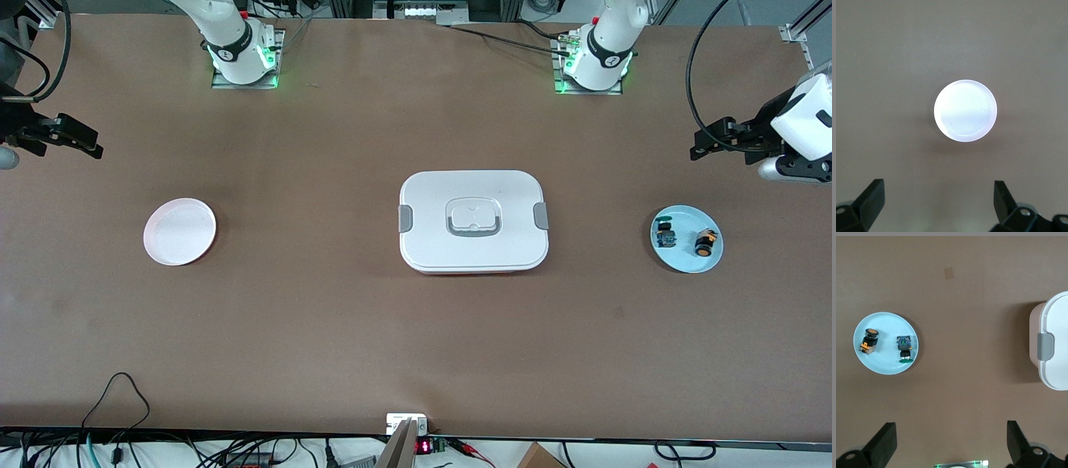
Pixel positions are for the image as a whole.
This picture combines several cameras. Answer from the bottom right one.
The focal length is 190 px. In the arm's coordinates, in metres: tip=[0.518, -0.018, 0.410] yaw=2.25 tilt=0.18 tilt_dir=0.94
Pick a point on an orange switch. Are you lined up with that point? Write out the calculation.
Orange switch: pixel (869, 339)
Spot straight below the gripper: (954, 338)
Error right in the image ~ -0.235 m
Error up in the image ~ 0.012 m
Image right, in the arm's axes = (cos(yaw), sin(yaw)) = (cos(2.25), sin(2.25)) = (-0.628, 0.778)
Image up, in the arm's axes = (-sin(yaw), cos(yaw)) = (-0.778, -0.628)
Move = error right * image right + error up * image up = -0.235 * (-0.628, 0.778) + 0.012 * (-0.778, -0.628) = (0.138, -0.190) m
Goal = tip + move = (0.518, -0.018) + (0.138, -0.190) = (0.656, -0.208) m
Distance to move = sqrt(0.138**2 + (-0.190)**2) = 0.235 m
Lined up (within 0.02 m)? 0.235 >= 0.02, so no
